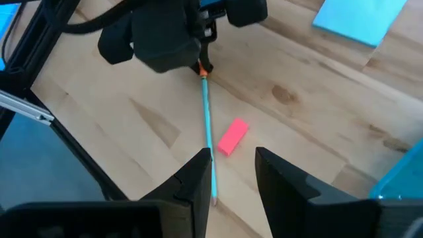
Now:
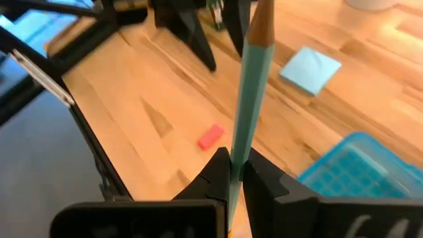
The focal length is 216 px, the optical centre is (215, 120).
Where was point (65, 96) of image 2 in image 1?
[39, 113]
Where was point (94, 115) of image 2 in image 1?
[81, 130]
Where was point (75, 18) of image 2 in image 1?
[18, 3]
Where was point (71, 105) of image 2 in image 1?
[51, 121]
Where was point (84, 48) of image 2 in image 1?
[43, 44]
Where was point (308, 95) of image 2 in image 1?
[364, 49]
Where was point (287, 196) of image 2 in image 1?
on the gripper
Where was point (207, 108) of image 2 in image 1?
[219, 96]
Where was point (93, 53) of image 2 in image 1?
[56, 47]
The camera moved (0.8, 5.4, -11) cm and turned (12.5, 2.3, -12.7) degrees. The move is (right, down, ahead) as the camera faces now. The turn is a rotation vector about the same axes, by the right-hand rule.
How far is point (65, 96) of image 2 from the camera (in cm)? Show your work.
Same point in image 1: (39, 113)
Lens distortion: small
Without the rotation = (39, 113) rotated by (-12.5, -2.3, 12.7) degrees = (26, 120)
Shift in x = 26 − 65 = -39 px
Pixels from centre = 26 − 215 = -189 px
Depth = (focal length × move right − pixels from centre × move ahead) / shift = (216 × 0.8 − (-189) × (-11)) / (-39) = (172.8 − 2079) / (-39) = -1906.2 / (-39) = 48.9 cm
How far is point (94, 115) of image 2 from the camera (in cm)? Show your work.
Same point in image 1: (81, 130)
Lens distortion: small
Without the rotation = (81, 130) rotated by (-12.5, -2.3, 12.7) degrees = (62, 146)
Shift in x = 62 − 94 = -32 px
Pixels from centre = 62 − 215 = -153 px
Depth = (focal length × move right − pixels from centre × move ahead) / shift = (216 × 0.8 − (-153) × (-11)) / (-32) = (172.8 − 1683) / (-32) = -1510.2 / (-32) = 47.2 cm
